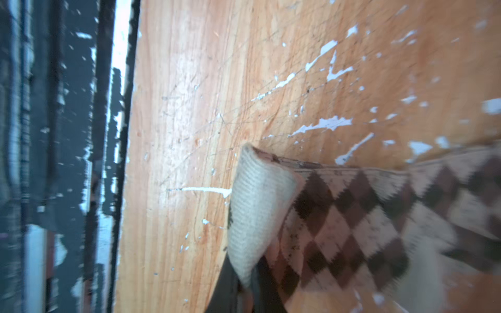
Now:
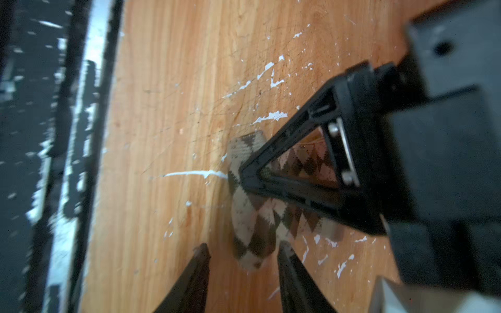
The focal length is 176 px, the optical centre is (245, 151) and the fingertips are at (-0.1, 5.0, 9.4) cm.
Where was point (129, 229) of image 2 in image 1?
[149, 235]
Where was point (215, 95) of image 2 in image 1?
[242, 98]
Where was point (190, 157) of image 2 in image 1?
[208, 172]
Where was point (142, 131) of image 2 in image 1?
[160, 141]
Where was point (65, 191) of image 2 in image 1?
[103, 192]
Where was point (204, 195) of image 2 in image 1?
[223, 216]
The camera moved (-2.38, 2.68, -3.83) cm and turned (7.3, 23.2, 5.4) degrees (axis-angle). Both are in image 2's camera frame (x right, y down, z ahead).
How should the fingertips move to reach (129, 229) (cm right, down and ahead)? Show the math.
Same point in image 1: (149, 235)
Lens distortion: small
With the camera's turn undone = (149, 235) rotated by (-7.3, -23.2, -5.4) degrees = (18, 328)
Disparity in x = 18 - 129 = -111 px
Pixels from centre = 18 - 245 = -227 px
Depth = (focal length · move right - pixels from centre · move ahead) / disparity = (176 · (-2.38) - (-227) · (-3.83)) / (-111) = (-418.88 - 869.41) / (-111) = -1288.29 / (-111) = 11.6 cm
Right of the camera ≈ -7.7 cm
Down from the camera ≈ 4.8 cm
Offset = (right, down, depth) - fingertips = (-7.7, 4.8, 11.6) - (-0.1, 5.0, 9.4) = (-7.6, -0.2, 2.2) cm
If I closed now, would that point be between the fingertips? no
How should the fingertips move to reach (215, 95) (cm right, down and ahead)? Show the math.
Same point in image 1: (242, 98)
Lens distortion: small
With the camera's turn undone = (242, 98) rotated by (-7.3, -23.2, -5.4) degrees = (163, 122)
Disparity in x = 163 - 215 = -52 px
Pixels from centre = 163 - 245 = -82 px
Depth = (focal length · move right - pixels from centre · move ahead) / disparity = (176 · (-2.38) - (-82) · (-3.83)) / (-52) = (-418.88 - 314.06) / (-52) = -732.94 / (-52) = 14.1 cm
Right of the camera ≈ -2.4 cm
Down from the camera ≈ -4.2 cm
Offset = (right, down, depth) - fingertips = (-2.4, -4.2, 14.1) - (-0.1, 5.0, 9.4) = (-2.3, -9.2, 4.7) cm
If I closed now, would that point be between the fingertips? no
